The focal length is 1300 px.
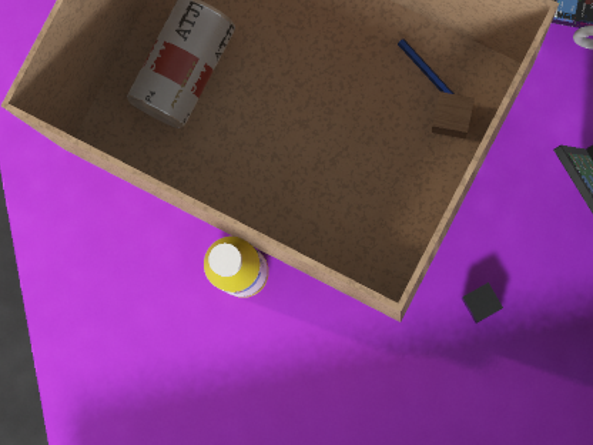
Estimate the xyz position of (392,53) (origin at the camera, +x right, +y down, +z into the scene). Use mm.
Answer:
(100, -176, 1359)

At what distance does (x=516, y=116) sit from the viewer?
4.410 feet

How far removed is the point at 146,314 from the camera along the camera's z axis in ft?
4.431

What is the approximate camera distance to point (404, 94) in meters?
1.353

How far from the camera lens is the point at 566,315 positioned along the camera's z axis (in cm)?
131.6

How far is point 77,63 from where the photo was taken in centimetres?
127.9

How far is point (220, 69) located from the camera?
4.502ft

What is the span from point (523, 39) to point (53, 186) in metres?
0.509

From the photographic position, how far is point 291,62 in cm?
136.7

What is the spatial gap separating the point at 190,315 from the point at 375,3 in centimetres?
37.9

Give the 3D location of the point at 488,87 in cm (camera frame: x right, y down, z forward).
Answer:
(19.8, -13.9, 134.7)

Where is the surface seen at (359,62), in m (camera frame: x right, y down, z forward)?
(0.066, -0.167, 1.361)

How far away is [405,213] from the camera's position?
1.338 metres

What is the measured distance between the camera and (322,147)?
1.353m
